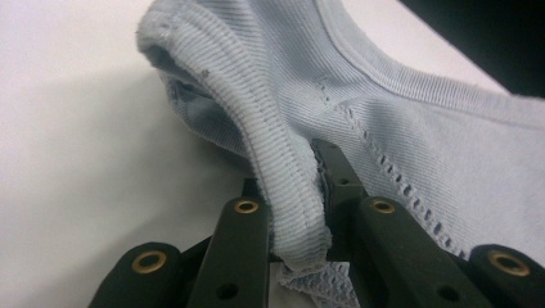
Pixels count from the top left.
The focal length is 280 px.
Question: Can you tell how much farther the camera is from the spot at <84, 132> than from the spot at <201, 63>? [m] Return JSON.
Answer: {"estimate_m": 0.05}

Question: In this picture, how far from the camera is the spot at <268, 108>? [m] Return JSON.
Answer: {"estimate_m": 0.08}

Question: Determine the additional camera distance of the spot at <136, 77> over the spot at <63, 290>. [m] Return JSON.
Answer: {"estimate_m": 0.06}

